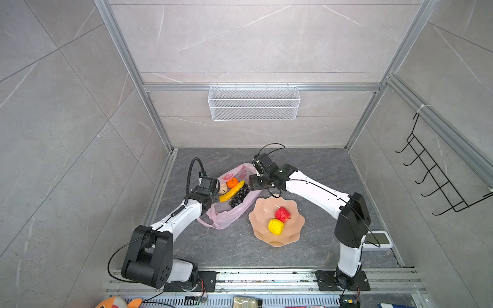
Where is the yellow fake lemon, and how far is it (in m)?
(275, 225), 0.838 m
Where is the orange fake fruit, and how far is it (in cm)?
(232, 182), 100.1 cm
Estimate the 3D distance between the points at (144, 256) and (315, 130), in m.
1.059
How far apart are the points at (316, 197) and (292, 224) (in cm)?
39.6
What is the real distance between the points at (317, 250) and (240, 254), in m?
0.344
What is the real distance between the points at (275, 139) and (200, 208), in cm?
74.8
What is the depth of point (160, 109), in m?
1.056
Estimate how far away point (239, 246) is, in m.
0.841
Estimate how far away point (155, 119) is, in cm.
106.1
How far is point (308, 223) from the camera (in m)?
0.907
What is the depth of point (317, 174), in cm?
110.0
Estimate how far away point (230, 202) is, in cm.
96.2
